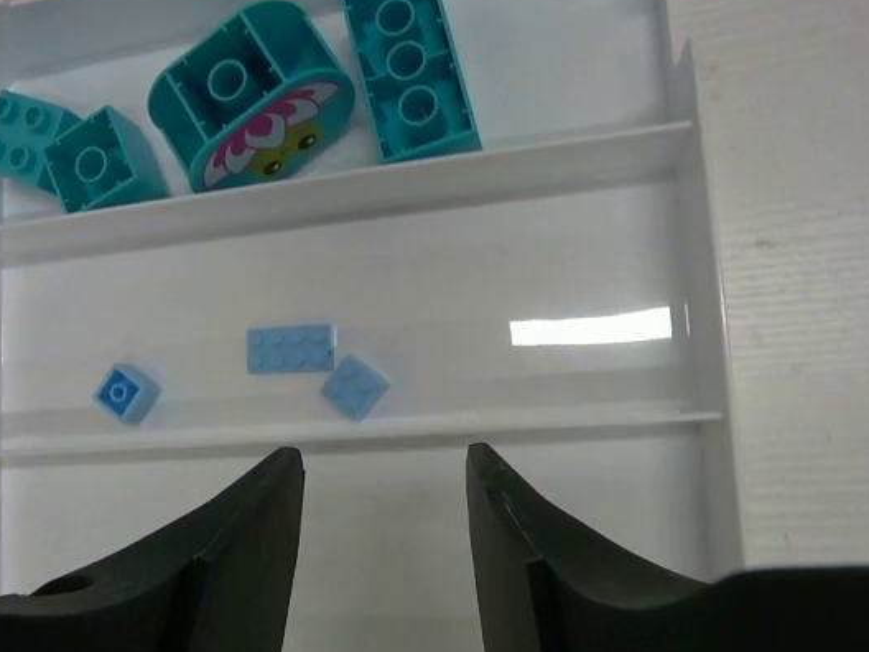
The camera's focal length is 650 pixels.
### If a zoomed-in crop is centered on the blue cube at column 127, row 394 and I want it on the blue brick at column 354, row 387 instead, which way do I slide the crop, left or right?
right

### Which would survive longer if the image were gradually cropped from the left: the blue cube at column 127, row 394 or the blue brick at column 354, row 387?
the blue brick

